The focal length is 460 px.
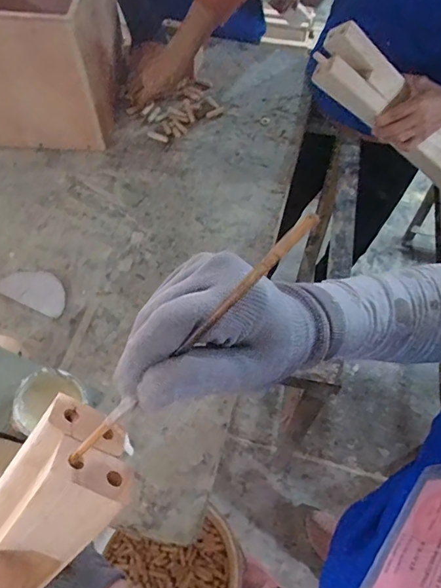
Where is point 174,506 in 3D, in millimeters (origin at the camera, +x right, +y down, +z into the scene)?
(-56, 259, 553)

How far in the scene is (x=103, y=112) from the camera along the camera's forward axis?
0.839m

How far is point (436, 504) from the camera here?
9.79 inches

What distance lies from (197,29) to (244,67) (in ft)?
0.500

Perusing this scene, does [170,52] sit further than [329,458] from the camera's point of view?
No

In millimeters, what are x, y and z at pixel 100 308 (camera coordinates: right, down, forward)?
(-180, 21, 693)

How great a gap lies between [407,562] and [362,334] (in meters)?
0.128

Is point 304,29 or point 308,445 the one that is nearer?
point 308,445

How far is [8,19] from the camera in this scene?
65.5 centimetres

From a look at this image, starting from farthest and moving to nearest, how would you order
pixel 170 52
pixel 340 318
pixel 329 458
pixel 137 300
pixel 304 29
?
pixel 304 29, pixel 329 458, pixel 170 52, pixel 137 300, pixel 340 318

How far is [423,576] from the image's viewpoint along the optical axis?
0.216 meters

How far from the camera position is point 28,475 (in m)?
0.271

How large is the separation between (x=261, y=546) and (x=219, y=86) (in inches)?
45.29

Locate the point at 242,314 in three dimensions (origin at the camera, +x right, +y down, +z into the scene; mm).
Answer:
(10, 9, 209)

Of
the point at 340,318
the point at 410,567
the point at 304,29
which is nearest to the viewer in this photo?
the point at 410,567

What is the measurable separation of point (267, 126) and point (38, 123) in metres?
0.425

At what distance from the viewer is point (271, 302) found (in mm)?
223

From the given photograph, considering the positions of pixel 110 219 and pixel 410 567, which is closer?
pixel 410 567

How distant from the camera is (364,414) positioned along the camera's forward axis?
1403 mm

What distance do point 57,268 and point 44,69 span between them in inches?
12.12

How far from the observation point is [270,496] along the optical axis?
1.300 meters

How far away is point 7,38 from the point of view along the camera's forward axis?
0.676 m

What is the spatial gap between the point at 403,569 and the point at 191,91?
3.025ft
